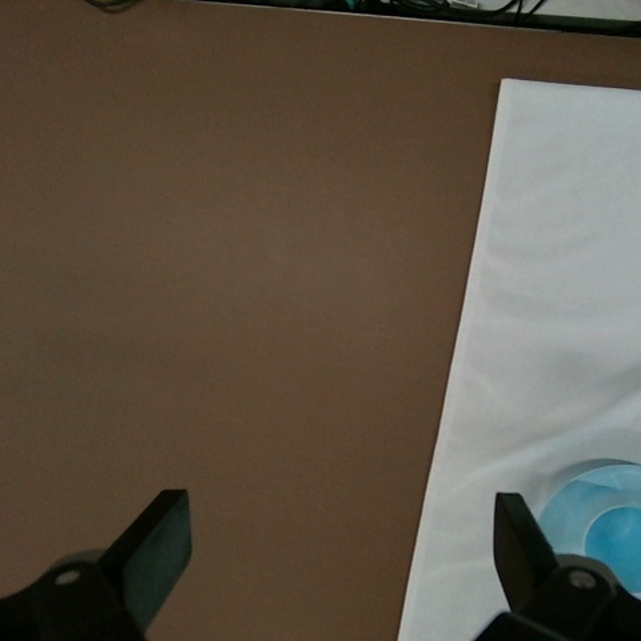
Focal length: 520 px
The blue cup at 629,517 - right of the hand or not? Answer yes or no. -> yes
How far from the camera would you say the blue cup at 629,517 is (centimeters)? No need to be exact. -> The blue cup at 629,517 sits about 50 cm away.
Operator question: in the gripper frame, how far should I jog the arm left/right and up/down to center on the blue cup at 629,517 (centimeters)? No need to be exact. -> Move 26 cm right and 15 cm down.
